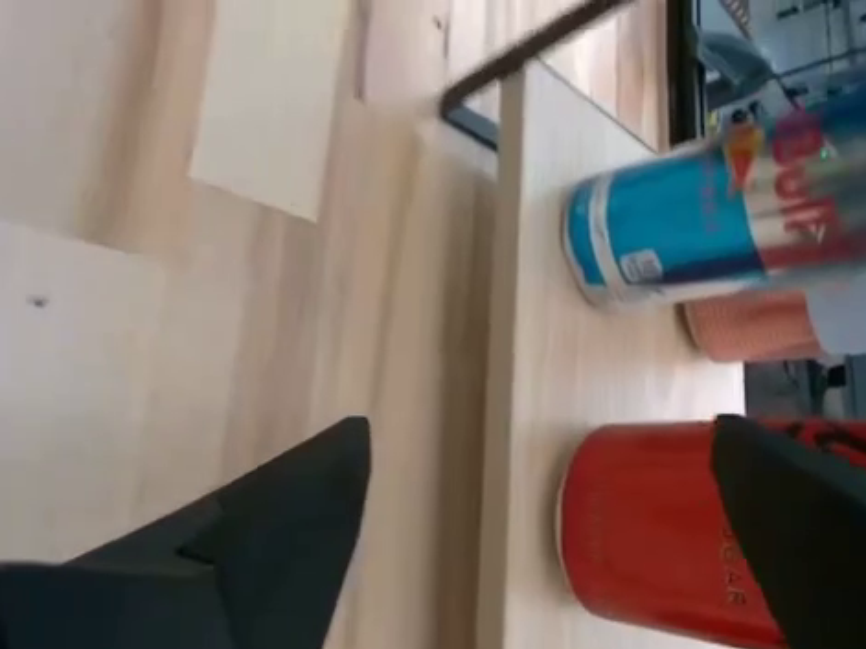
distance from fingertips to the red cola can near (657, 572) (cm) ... 8.6
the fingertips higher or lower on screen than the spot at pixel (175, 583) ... higher
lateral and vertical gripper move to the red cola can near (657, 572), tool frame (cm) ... 3.7 right, then 6.8 down
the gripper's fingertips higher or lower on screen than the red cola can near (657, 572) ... higher
